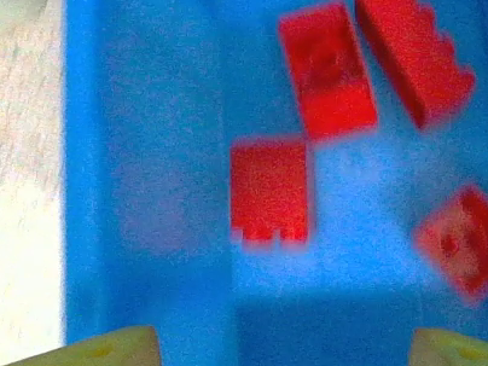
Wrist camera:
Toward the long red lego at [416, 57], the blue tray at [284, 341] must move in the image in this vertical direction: up.
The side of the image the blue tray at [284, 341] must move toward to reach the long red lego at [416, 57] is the right.
